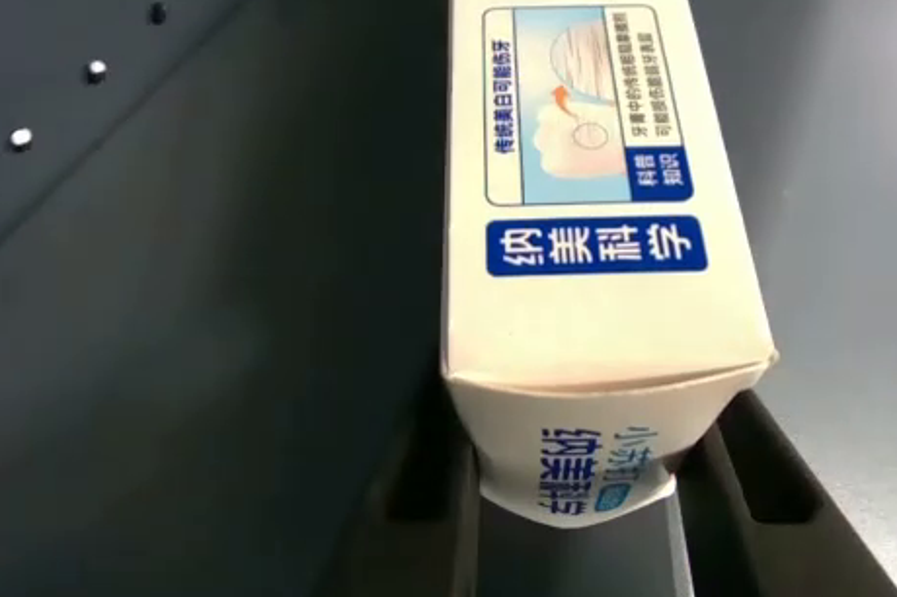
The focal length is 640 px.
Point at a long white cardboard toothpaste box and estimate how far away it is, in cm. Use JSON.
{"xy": [609, 336], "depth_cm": 7.7}
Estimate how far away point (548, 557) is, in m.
0.12
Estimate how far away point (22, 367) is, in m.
0.15
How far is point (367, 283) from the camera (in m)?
0.16
